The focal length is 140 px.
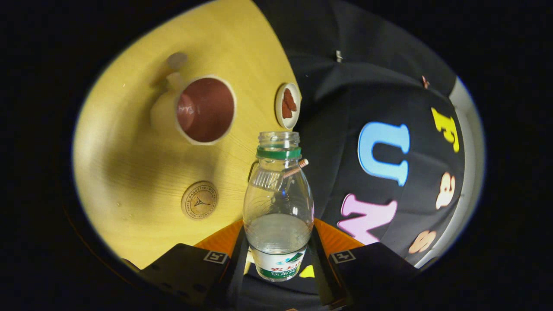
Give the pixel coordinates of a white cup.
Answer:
(203,109)

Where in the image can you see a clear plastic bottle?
(278, 202)

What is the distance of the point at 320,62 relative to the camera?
2.194 feet

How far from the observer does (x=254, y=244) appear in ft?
0.318

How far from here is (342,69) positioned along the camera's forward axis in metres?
0.645

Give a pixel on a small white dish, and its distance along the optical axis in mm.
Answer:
(288,105), 499 mm

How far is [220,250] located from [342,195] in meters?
0.569

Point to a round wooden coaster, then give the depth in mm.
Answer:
(199,201), 236 mm

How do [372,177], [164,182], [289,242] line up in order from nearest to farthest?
[289,242], [164,182], [372,177]

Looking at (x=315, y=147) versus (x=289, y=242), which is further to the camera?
(x=315, y=147)

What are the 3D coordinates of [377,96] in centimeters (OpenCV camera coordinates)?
(55.0, -41.7, 57.9)

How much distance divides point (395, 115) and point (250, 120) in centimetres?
72.6

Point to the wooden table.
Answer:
(129, 164)

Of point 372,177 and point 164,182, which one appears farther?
point 372,177

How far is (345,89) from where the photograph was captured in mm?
660

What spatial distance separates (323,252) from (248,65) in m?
0.430

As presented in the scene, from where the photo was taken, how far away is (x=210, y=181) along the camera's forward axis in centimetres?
26.2

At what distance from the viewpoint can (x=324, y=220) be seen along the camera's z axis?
0.542 metres

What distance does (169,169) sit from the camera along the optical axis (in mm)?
174

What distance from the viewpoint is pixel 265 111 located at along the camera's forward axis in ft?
1.352

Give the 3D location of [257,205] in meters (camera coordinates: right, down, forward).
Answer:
(-0.016, 0.037, 0.096)

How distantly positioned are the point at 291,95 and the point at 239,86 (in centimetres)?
29.4
